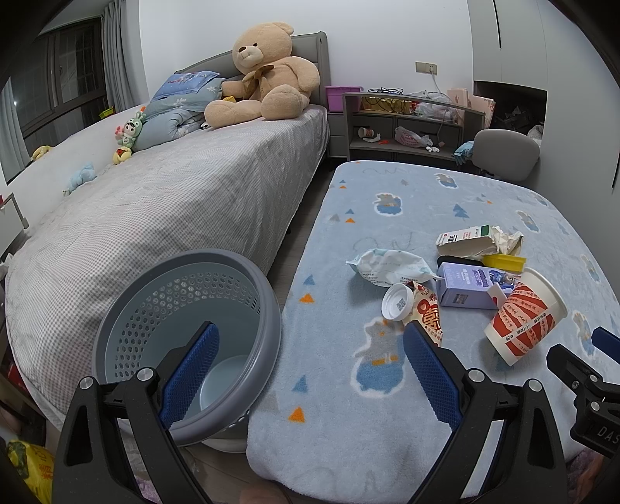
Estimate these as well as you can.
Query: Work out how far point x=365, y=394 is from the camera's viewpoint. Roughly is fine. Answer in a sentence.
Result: From the lens, point x=365, y=394 is about 19 centimetres away.
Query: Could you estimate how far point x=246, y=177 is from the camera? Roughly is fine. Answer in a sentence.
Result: In this image, the depth of point x=246, y=177 is roughly 62 centimetres.
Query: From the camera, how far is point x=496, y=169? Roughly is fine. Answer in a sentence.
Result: Seen from the camera, point x=496, y=169 lies at a depth of 74 centimetres.
